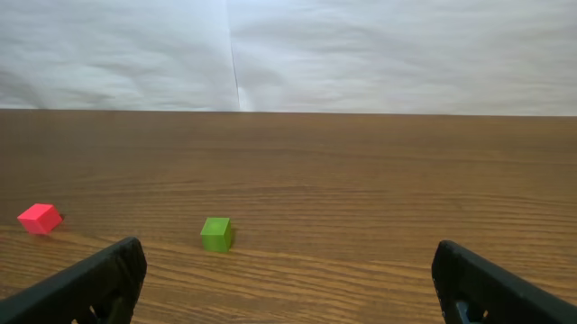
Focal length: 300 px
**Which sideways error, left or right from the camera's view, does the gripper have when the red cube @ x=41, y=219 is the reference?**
right

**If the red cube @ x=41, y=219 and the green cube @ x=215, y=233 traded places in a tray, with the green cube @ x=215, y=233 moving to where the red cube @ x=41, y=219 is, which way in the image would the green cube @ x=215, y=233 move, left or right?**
left

